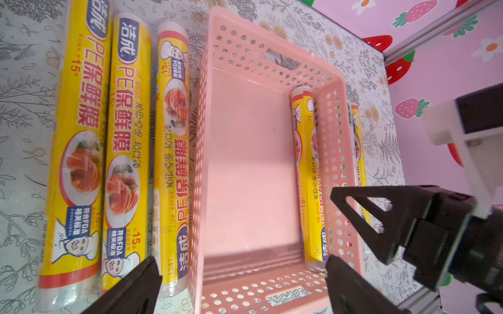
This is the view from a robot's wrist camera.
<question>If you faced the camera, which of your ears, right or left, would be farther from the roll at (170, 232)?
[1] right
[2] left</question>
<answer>2</answer>
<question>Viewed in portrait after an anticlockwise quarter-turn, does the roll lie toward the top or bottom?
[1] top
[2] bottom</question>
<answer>2</answer>
